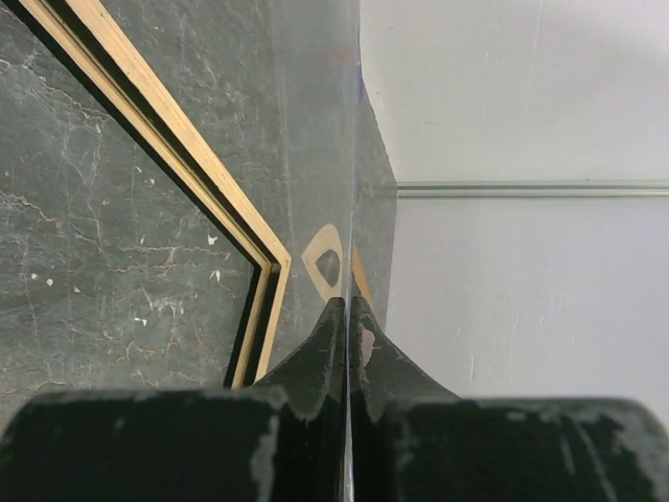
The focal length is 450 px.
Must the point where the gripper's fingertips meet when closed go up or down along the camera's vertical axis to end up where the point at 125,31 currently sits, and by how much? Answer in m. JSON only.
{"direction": "up", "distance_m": 0.126}

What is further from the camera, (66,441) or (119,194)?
(119,194)

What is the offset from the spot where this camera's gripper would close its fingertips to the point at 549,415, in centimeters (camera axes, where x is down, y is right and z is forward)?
(-0.7, 1.1, -11.7)

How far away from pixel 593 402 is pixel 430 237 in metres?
0.918

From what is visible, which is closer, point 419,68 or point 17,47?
point 17,47

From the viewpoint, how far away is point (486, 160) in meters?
0.846

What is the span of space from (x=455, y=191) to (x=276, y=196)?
63.1 cm

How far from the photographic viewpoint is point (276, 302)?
347mm

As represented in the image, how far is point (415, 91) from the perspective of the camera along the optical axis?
2.277 feet

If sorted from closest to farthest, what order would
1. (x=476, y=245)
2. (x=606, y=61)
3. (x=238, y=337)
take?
(x=238, y=337) < (x=606, y=61) < (x=476, y=245)

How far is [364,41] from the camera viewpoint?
2.015 ft

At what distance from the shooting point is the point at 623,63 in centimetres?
59.0

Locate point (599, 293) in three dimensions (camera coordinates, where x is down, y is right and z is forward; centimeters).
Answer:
(7.8, 48.8, 80.7)

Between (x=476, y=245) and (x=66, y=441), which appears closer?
(x=66, y=441)

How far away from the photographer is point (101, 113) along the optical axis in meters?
0.212

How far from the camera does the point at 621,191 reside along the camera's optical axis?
85.3 cm

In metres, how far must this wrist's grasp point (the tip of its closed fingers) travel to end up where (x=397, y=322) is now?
0.758

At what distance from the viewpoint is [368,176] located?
27.45 inches

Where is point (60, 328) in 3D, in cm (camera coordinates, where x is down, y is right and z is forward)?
(3.3, -11.5, 19.4)

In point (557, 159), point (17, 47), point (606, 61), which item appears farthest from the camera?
point (557, 159)

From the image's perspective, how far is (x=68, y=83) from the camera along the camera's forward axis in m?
0.194

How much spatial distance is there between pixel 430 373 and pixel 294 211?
1.758 ft

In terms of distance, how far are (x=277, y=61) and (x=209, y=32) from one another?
3.94 inches

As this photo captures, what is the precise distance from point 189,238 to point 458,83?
0.534 meters

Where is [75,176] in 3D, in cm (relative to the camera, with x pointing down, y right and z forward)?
(-3.2, -11.2, 19.9)

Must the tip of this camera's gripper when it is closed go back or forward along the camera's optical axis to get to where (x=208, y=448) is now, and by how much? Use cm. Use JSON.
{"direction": "back", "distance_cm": 11.7}
